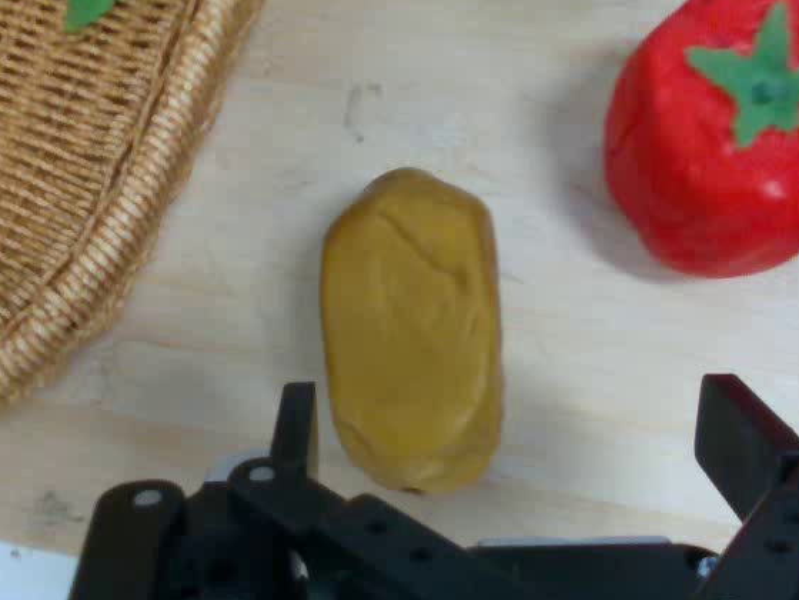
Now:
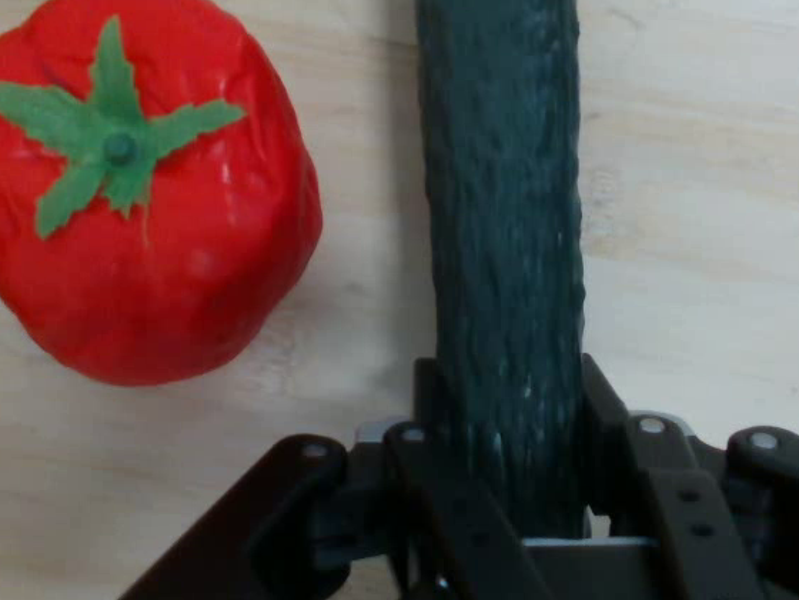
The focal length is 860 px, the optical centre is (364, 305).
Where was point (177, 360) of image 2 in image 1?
[791, 247]
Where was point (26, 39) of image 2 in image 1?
[700, 18]
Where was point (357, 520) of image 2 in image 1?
out of view
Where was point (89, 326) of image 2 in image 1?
[758, 214]
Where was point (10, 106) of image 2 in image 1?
[699, 63]
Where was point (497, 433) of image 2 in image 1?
out of view
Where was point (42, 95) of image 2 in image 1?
[719, 55]
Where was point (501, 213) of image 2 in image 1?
out of view
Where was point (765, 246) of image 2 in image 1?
out of view
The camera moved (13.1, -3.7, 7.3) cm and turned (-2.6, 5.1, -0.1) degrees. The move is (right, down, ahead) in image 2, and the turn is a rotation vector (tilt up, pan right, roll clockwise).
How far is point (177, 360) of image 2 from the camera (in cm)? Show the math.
Match in image 1: (791, 247)
Lens distortion: small
Corrected for the turn = (791, 247) rotated by (2.6, -5.1, 0.1) degrees = (701, 211)
Disparity in x = 701 - 177 = 524 px
Pixels from centre = 701 - 364 = 337 px
Depth = (focal length * move right - pixels from centre * move ahead) / disparity = (860 * 13.1 - 337 * 7.3) / 524 = (11266 - 2460.1) / 524 = 8805.9 / 524 = 16.8 cm
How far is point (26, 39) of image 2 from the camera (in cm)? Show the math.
Match in image 1: (700, 18)
Lens distortion: small
Corrected for the turn = (700, 18) rotated by (2.6, -5.1, 0.1) degrees = (620, -16)
Disparity in x = 620 - 26 = 594 px
Pixels from centre = 620 - 364 = 256 px
Depth = (focal length * move right - pixels from centre * move ahead) / disparity = (860 * 13.1 - 256 * 7.3) / 594 = (11266 - 1868.8) / 594 = 9397.2 / 594 = 15.8 cm
